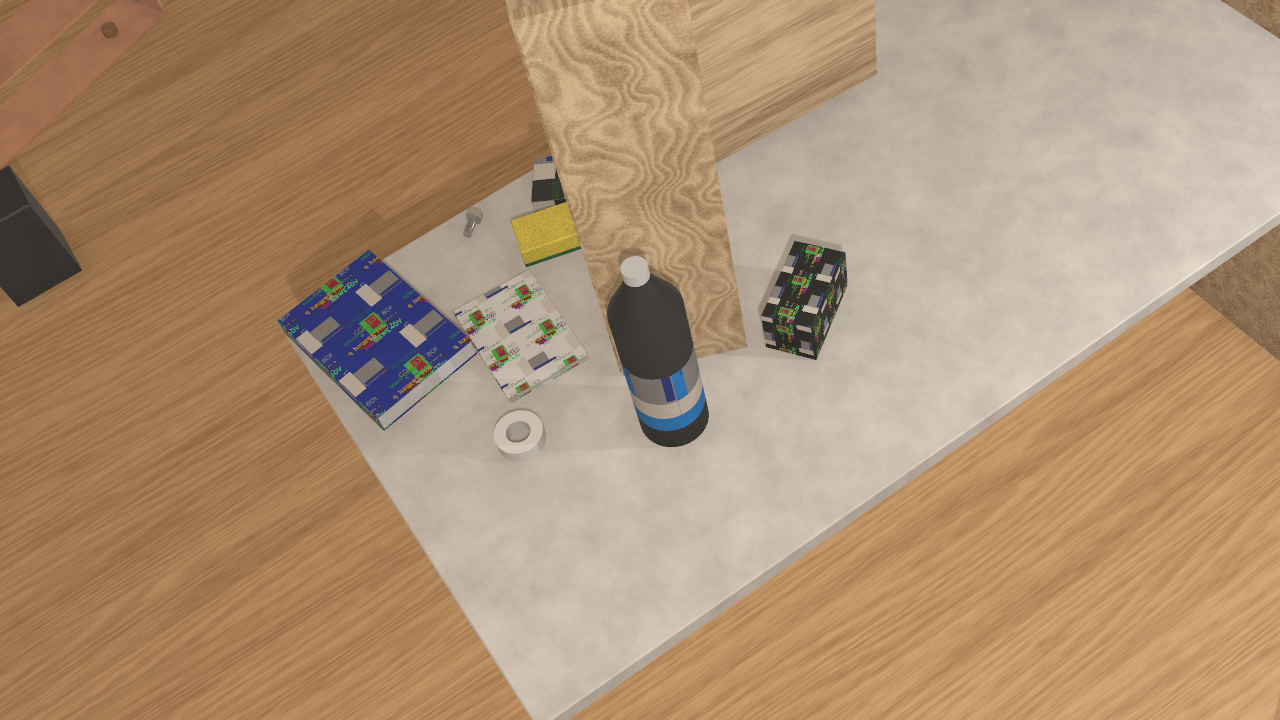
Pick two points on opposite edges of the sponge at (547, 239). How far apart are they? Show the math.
Actual size ~ 7.1 cm
Opposite edges: (538, 211), (553, 257)
Size in the image = sqrt((553 - 538)**2 + (257 - 211)**2) = 48 px
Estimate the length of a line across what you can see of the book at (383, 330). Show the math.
Actual size ~ 16.4 cm
Opposite edges: (334, 380), (419, 295)
Size in the image = sqrt((419 - 334)**2 + (380 - 295)**2) = 120 px
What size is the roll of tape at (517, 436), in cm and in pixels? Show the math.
Actual size ~ 6.3 cm
Opposite edges: (497, 446), (542, 424)
Size in the image = sqrt((542 - 497)**2 + (446 - 424)**2) = 50 px
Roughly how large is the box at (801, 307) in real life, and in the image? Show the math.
Actual size ~ 14.2 cm
Opposite edges: (783, 351), (826, 248)
Size in the image = sqrt((826 - 783)**2 + (351 - 248)**2) = 112 px
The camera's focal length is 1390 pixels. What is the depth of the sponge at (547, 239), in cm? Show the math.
Distance = focal length * actual size / size in the image = 1390 * 7.1 / 48 = 205.6 cm
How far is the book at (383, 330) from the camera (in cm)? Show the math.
Distance = focal length * actual size / size in the image = 1390 * 16.4 / 120 = 190.0 cm
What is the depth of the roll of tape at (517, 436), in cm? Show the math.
Distance = focal length * actual size / size in the image = 1390 * 6.3 / 50 = 175.1 cm
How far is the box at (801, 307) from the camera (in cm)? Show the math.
Distance = focal length * actual size / size in the image = 1390 * 14.2 / 112 = 176.2 cm
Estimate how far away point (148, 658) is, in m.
2.38
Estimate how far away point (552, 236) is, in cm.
190.0
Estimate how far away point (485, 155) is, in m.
2.91
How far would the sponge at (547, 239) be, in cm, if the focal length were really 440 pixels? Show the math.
Distance = focal length * actual size / size in the image = 440 * 7.1 / 48 = 65.1 cm
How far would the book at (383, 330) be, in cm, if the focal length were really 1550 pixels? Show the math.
Distance = focal length * actual size / size in the image = 1550 * 16.4 / 120 = 211.8 cm
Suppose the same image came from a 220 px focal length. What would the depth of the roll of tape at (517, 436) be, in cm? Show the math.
Distance = focal length * actual size / size in the image = 220 * 6.3 / 50 = 27.7 cm
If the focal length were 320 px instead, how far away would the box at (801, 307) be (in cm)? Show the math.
Distance = focal length * actual size / size in the image = 320 * 14.2 / 112 = 40.6 cm
